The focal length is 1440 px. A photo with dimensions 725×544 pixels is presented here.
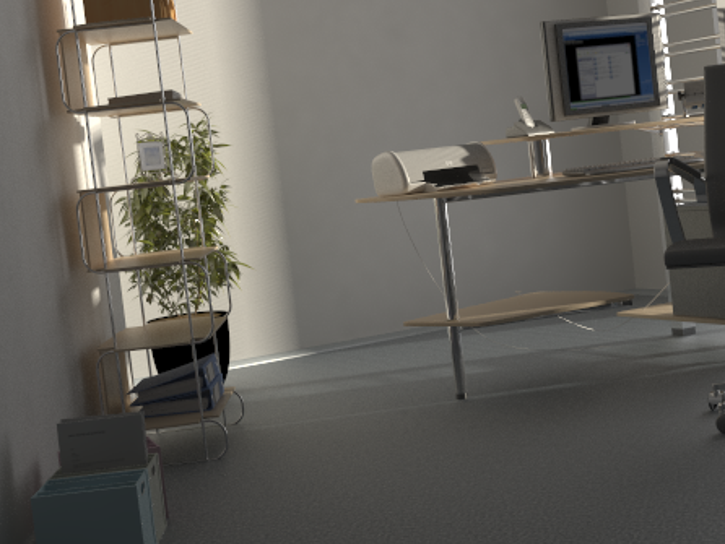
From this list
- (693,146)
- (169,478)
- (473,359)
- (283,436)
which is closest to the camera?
(169,478)

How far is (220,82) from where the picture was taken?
21.2ft

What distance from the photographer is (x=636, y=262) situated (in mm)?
7506

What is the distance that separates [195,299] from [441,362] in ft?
3.41

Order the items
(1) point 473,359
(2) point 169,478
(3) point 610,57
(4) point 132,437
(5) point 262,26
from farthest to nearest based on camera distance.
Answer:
1. (5) point 262,26
2. (1) point 473,359
3. (3) point 610,57
4. (2) point 169,478
5. (4) point 132,437

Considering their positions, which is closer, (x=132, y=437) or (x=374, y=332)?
(x=132, y=437)

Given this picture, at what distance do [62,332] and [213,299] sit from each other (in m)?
2.14

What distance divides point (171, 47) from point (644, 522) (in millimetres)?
3772

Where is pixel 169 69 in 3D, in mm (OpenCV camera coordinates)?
(-849, -897, 6354)

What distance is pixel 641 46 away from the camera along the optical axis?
5498 millimetres

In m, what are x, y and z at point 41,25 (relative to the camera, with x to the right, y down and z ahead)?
(-1.01, -0.78, 4.53)

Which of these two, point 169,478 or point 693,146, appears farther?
point 693,146

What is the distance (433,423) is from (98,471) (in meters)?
1.41

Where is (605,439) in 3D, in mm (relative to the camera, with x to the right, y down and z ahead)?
(700, 482, 4152)

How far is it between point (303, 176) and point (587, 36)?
5.71 feet

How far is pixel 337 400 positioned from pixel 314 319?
1388 mm

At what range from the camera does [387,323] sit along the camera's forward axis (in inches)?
271

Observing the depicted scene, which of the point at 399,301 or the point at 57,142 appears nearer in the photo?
the point at 57,142

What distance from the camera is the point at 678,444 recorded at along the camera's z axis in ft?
13.1

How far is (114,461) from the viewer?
3.63 meters

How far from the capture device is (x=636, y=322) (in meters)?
6.48

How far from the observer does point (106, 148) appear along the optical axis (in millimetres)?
6235

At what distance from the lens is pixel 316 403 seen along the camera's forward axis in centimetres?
532
